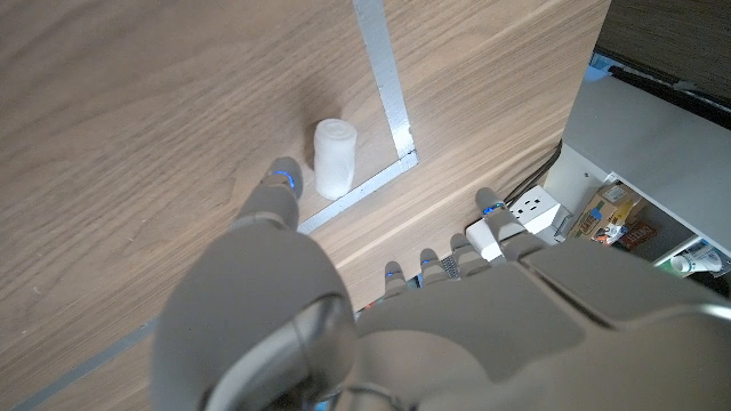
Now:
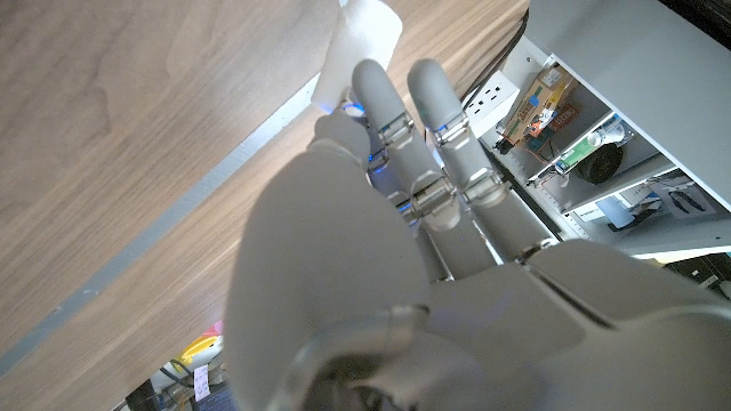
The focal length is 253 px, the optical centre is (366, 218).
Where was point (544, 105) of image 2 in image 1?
[609, 220]
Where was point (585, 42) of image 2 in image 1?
[650, 164]
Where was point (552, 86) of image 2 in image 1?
[616, 202]
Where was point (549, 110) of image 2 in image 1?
[616, 225]
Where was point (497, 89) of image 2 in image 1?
[537, 201]
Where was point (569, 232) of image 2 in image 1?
hidden
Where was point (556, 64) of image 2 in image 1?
[618, 182]
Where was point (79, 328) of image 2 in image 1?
[148, 347]
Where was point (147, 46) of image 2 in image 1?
[268, 156]
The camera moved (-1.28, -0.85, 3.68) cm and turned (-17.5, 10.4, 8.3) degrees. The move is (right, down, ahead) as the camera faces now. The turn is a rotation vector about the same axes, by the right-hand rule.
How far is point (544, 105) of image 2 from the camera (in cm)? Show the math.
Match in image 1: (609, 220)
Lens distortion: small, but non-square pixels can throw off triangulation
Depth ~ 128.3 cm
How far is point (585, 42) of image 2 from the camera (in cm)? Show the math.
Match in image 1: (650, 164)
Lens distortion: small, but non-square pixels can throw off triangulation
Depth ~ 113.0 cm
